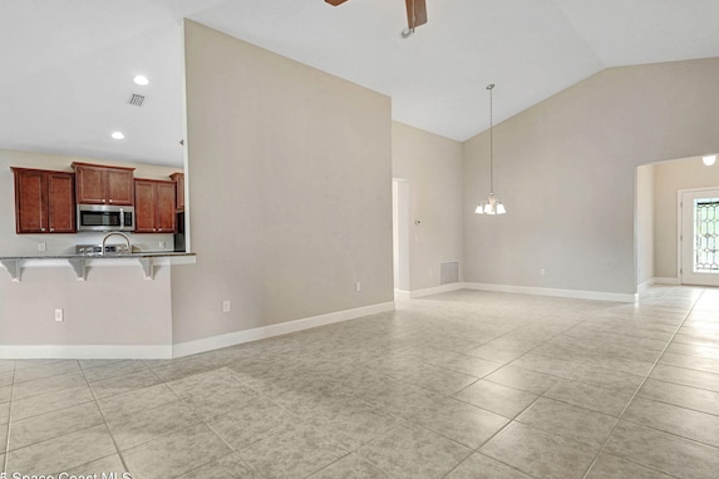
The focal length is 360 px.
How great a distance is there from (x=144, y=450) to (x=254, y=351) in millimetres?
1736

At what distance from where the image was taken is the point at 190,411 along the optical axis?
7.99 ft

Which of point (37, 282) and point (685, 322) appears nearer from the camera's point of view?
point (37, 282)

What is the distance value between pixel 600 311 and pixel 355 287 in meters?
3.71

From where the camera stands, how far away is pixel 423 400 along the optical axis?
8.34 feet

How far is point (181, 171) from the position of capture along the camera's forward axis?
7.02m

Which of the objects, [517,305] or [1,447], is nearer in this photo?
[1,447]

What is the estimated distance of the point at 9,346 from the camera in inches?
143

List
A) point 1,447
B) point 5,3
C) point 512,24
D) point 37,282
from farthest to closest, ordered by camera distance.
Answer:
point 512,24 → point 37,282 → point 5,3 → point 1,447

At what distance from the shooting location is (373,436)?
209 centimetres

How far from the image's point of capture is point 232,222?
3970 millimetres

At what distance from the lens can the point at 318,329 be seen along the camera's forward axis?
4.59 m

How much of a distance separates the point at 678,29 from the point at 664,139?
1789 millimetres

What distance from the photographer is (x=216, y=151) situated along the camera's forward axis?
3.84m

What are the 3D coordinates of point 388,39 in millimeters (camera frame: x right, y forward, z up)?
(352, 4319, 2433)

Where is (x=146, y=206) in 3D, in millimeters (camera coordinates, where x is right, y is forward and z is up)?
(-3841, 6478, 599)

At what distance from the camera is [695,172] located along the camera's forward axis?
25.7ft

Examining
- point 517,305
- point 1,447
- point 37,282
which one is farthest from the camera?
point 517,305

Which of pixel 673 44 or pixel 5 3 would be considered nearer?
pixel 5 3

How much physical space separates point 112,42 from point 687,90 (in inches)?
300

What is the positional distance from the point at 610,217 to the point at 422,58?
170 inches

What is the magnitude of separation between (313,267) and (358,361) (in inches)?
64.6

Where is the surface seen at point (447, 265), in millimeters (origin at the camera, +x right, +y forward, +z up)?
(1904, 7740, -557)
